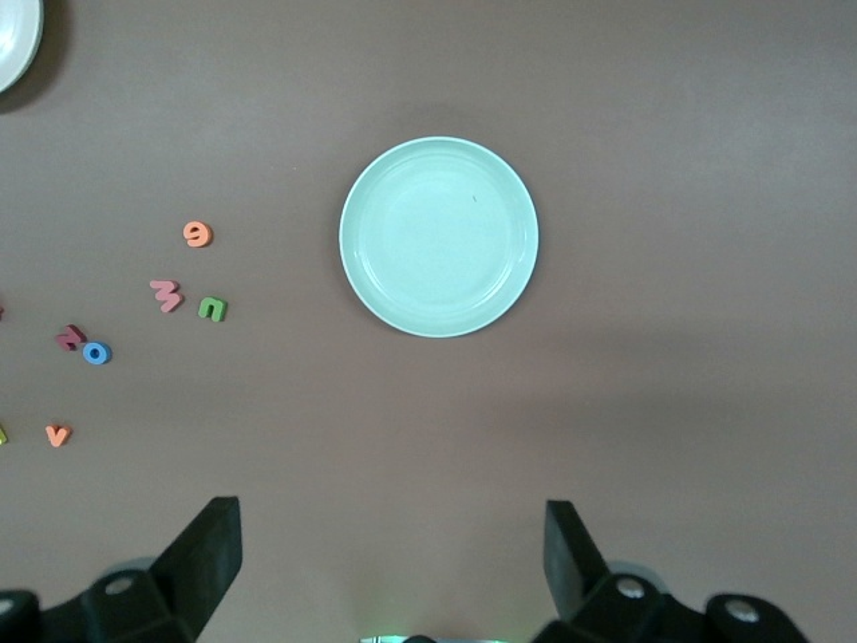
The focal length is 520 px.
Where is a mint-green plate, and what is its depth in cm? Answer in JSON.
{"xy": [438, 227], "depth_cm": 53.6}
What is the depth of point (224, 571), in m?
0.138
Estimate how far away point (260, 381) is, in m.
0.577
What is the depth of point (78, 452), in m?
0.596
